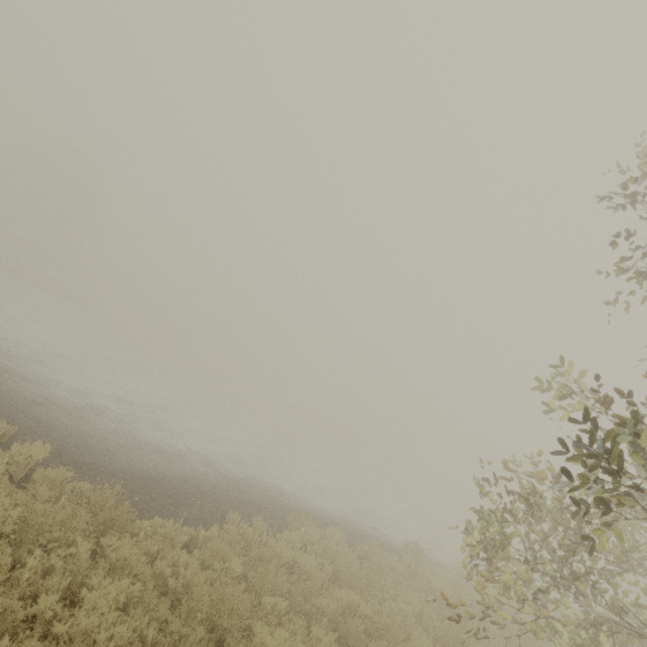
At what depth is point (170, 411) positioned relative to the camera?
65.9 ft

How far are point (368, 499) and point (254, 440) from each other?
7258 millimetres

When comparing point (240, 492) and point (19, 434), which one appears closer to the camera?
point (19, 434)

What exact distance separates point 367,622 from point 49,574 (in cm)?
554

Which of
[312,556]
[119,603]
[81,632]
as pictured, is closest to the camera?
[81,632]

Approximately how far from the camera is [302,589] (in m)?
7.69

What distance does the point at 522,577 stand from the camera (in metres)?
5.75

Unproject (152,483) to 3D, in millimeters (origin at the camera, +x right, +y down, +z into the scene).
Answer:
(-4093, 3905, 10335)

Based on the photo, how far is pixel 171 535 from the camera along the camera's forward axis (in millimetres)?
7670

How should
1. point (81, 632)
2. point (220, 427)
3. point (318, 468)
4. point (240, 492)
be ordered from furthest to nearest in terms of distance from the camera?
point (318, 468) > point (220, 427) > point (240, 492) > point (81, 632)

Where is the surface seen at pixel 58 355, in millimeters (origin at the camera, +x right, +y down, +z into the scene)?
(-11859, 1553, 19991)

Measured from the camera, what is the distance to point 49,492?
267 inches

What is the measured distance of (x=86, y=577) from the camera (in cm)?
547

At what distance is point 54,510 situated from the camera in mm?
6677

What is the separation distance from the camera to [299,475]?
2035 centimetres

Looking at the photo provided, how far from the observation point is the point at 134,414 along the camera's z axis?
1602cm

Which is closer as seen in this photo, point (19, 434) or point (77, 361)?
point (19, 434)

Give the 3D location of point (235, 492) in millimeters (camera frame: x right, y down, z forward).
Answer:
(-2610, 5101, 12619)

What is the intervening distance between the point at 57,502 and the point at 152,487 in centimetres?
283

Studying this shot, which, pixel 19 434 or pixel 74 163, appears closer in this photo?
pixel 19 434

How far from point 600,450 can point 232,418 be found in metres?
27.1

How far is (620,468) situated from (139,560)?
620cm
